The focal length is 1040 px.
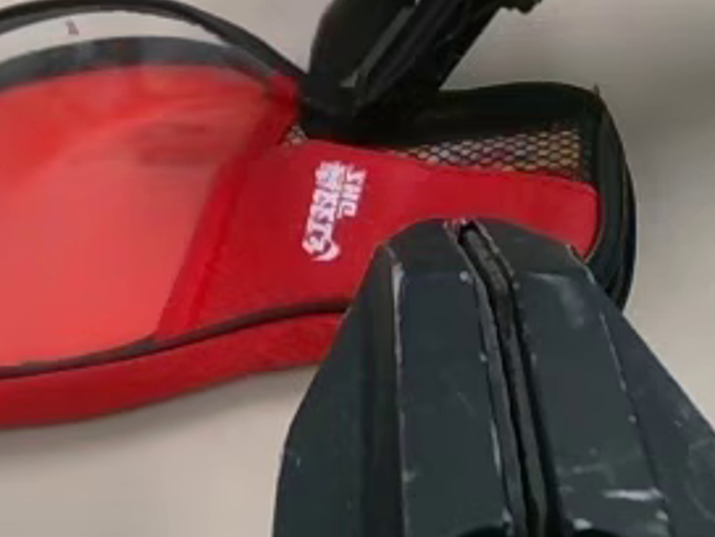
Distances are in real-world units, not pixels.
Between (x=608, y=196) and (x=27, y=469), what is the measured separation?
0.581 feet

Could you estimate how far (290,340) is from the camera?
0.937ft

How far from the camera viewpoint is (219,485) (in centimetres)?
27.2

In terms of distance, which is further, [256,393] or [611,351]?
[256,393]

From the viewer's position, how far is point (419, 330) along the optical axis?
7.4cm

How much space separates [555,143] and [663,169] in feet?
0.117

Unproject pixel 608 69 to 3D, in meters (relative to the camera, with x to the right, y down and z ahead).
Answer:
(0.089, -0.071, 0.362)

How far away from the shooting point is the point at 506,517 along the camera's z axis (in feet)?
0.205

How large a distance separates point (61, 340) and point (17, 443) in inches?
1.24

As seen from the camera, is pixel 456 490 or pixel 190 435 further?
pixel 190 435

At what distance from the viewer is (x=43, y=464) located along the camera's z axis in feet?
0.934

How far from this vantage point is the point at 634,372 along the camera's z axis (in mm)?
73

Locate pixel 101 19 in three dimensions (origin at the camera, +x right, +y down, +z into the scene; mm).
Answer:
(-106, -103, 423)

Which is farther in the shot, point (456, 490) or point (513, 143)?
point (513, 143)

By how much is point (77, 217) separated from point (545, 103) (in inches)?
6.27

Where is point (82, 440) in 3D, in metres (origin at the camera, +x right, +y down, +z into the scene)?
(-0.075, 0.047, 0.288)

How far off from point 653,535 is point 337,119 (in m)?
0.285

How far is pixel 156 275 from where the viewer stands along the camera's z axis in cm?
32.0

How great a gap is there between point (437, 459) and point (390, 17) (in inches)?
10.44

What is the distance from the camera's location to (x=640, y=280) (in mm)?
295

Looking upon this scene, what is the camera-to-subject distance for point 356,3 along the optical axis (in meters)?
0.322
